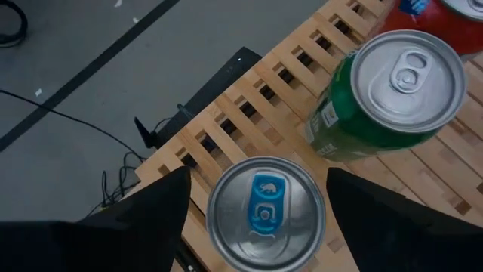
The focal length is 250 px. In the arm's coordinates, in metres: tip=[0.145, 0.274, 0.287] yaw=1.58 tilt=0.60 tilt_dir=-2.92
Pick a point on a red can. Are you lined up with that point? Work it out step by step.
Red can: pixel (447, 18)
Spot straight below the gripper: (274, 189)
Error right in the picture ≈ 0.098 m
Error up in the picture ≈ 0.083 m
Picture right, in the arm's axes = (cos(yaw), sin(yaw)) = (cos(1.58), sin(1.58)) = (-0.009, 1.000)
Picture up, in the arm's axes = (-sin(yaw), cos(yaw)) = (-1.000, -0.009)
Move = error right × picture right + error up × picture up = 0.098 × (-0.009, 1.000) + 0.083 × (-1.000, -0.009) = (-0.084, 0.097) m
Target = tip + move = (0.145, 0.274) + (-0.084, 0.097) = (0.061, 0.371) m
Length of the move = √((-0.084)² + 0.097²) = 0.128 m
Lined up (within 0.02 m)? 0.128 ≥ 0.02, so no
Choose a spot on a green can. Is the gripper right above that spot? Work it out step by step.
Green can: pixel (391, 98)
Spot straight below the gripper: (274, 189)
Error right in the picture ≈ 0.063 m
Error up in the picture ≈ 0.039 m
Picture right, in the arm's axes = (cos(yaw), sin(yaw)) = (cos(1.58), sin(1.58)) = (-0.009, 1.000)
Picture up, in the arm's axes = (-sin(yaw), cos(yaw)) = (-1.000, -0.009)
Move = error right × picture right + error up × picture up = 0.063 × (-0.009, 1.000) + 0.039 × (-1.000, -0.009) = (-0.040, 0.063) m
Target = tip + move = (0.145, 0.274) + (-0.040, 0.063) = (0.105, 0.337) m
Length of the move = √((-0.040)² + 0.063²) = 0.075 m
Lined up (within 0.02 m)? 0.075 ≥ 0.02, so no
